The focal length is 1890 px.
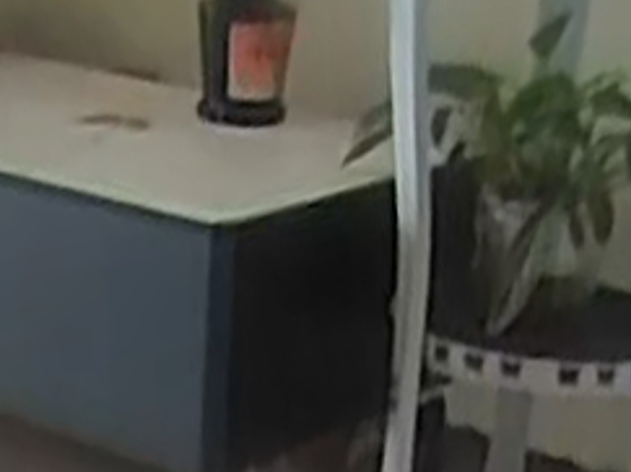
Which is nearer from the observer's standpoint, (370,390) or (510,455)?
(370,390)

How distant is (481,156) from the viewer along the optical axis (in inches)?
65.66

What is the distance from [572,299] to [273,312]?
0.248 m

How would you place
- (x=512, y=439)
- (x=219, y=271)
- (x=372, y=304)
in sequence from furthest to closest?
(x=512, y=439) > (x=372, y=304) > (x=219, y=271)

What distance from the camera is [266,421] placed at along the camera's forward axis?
1.643 meters

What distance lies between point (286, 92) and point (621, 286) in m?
0.449

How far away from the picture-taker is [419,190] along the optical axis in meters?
1.647

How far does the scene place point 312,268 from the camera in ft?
5.229

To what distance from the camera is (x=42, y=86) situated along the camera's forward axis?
2.101 metres

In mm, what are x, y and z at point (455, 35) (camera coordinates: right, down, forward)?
(120, -172, 1624)

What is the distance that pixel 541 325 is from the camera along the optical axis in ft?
5.104

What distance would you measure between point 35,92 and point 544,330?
0.771 m

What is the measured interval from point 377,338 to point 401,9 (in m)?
0.294

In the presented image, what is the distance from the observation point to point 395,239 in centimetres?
164.3

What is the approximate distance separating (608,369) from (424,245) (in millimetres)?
196

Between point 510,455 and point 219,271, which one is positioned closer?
point 219,271

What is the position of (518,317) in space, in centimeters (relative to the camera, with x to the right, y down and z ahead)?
(16.1, 6.5, 152.1)

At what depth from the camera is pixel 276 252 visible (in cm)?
155.0

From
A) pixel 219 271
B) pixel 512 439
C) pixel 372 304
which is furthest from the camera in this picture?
pixel 512 439

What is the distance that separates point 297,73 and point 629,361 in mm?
506

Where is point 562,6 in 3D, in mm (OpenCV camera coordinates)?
(217, -202, 1678)

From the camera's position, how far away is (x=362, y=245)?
162.0 cm

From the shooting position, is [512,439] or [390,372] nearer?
[390,372]
